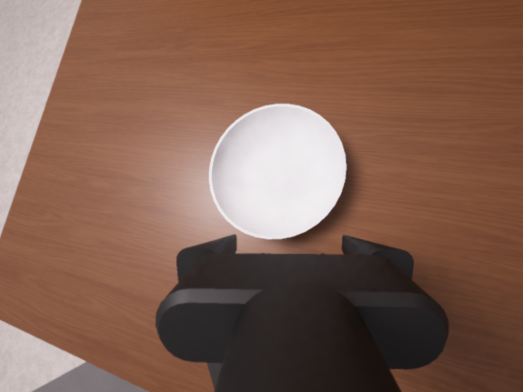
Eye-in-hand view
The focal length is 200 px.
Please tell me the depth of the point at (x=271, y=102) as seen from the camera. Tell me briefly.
Roughly 0.279 m.
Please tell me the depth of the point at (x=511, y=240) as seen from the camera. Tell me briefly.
Roughly 0.180 m.
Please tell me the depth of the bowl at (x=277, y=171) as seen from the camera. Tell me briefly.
Roughly 0.255 m.
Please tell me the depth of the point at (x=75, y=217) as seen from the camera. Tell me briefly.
Roughly 0.341 m.
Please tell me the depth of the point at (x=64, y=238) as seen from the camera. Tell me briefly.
Roughly 0.340 m.
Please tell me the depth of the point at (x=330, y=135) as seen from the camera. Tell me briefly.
Roughly 0.219 m.
